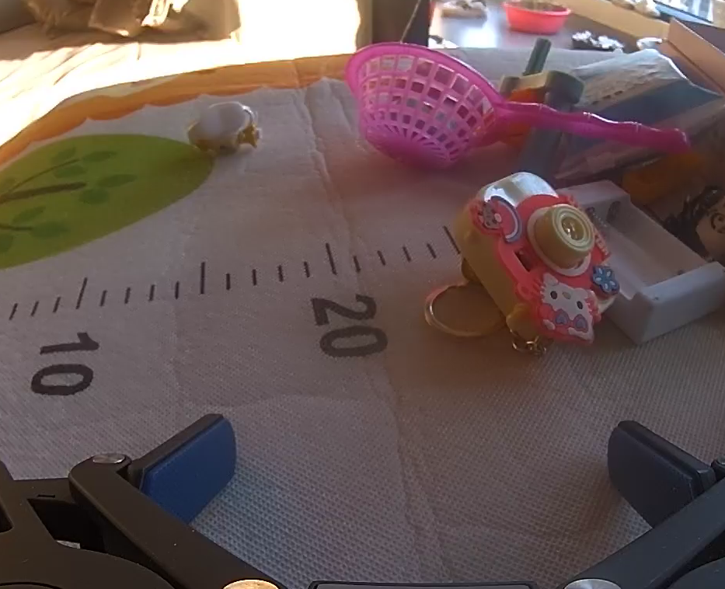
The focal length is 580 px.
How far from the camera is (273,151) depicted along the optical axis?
299 mm

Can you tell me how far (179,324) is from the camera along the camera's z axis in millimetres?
196

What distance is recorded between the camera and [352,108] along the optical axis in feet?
1.109

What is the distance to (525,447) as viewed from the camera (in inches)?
5.97

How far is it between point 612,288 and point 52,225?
0.804ft

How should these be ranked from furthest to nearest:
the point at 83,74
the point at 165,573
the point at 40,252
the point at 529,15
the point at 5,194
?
the point at 529,15
the point at 83,74
the point at 5,194
the point at 40,252
the point at 165,573

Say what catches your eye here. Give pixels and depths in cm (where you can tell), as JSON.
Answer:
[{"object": "white battery holder", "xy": [648, 269]}, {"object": "pink mesh scoop", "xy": [426, 105]}, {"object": "small white toy", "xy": [223, 128], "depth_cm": 29.2}, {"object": "printed ruler", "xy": [202, 277], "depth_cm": 21.6}]

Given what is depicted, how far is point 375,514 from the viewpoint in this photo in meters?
0.138

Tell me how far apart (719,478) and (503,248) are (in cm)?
10.0

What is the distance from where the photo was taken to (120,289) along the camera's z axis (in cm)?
21.1

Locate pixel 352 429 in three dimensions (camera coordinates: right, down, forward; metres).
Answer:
(-0.003, 0.038, 0.160)

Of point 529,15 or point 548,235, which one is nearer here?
point 548,235

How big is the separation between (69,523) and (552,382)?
0.453 ft

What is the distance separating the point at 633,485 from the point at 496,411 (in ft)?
0.177

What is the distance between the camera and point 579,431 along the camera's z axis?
155 mm

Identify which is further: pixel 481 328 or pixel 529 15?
pixel 529 15

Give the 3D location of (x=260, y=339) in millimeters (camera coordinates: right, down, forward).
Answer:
(-34, 15, 189)

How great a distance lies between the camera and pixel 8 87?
75.5cm
